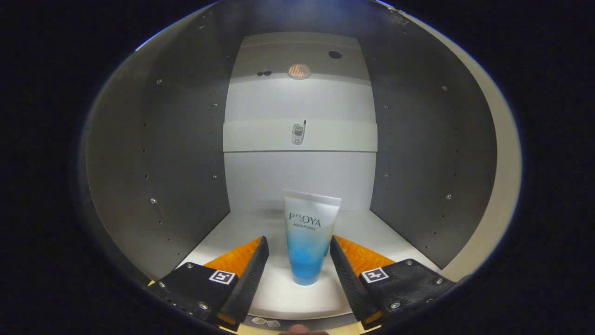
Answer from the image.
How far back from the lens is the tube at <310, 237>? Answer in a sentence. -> The tube at <310, 237> appears at a camera distance of 10.9 cm.
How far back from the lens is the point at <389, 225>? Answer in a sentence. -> The point at <389, 225> appears at a camera distance of 25.4 cm.
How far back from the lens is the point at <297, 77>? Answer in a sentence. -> The point at <297, 77> appears at a camera distance of 28.4 cm.
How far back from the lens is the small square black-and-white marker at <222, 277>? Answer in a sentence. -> The small square black-and-white marker at <222, 277> appears at a camera distance of 6.1 cm.
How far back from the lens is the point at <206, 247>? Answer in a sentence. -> The point at <206, 247> appears at a camera distance of 18.5 cm.
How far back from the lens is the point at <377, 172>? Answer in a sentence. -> The point at <377, 172> appears at a camera distance of 31.5 cm.
